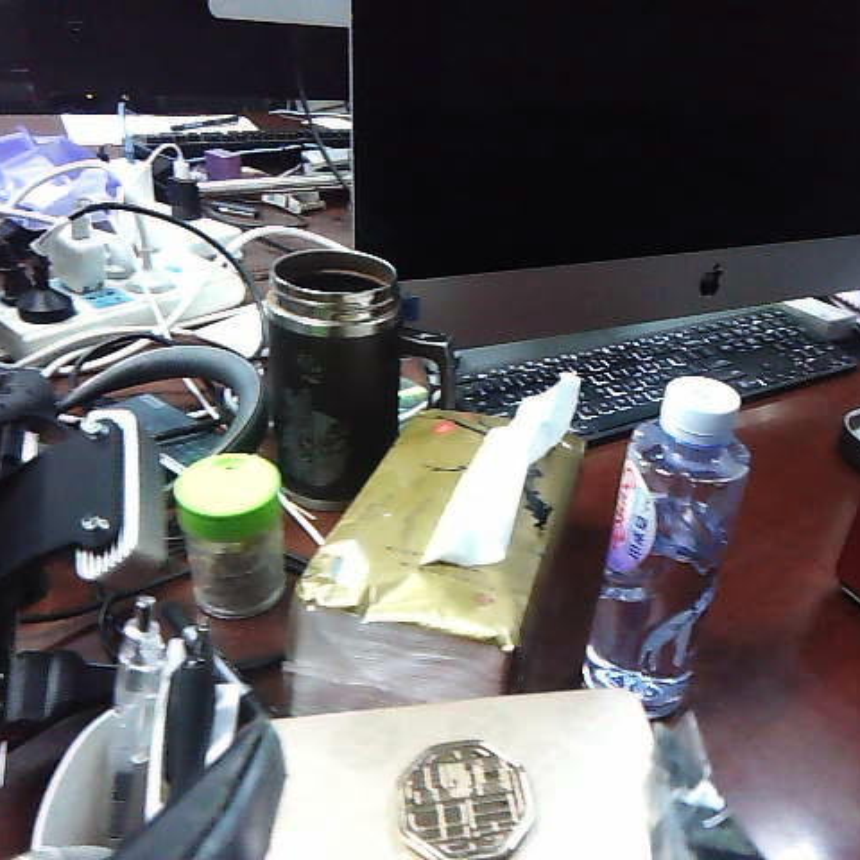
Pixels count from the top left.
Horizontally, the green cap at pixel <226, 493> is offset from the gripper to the left.
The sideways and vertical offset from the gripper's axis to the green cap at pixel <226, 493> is 15.8 centimeters to the left and 17.0 centimeters down.
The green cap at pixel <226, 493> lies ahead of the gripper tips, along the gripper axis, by 27.8 centimeters.
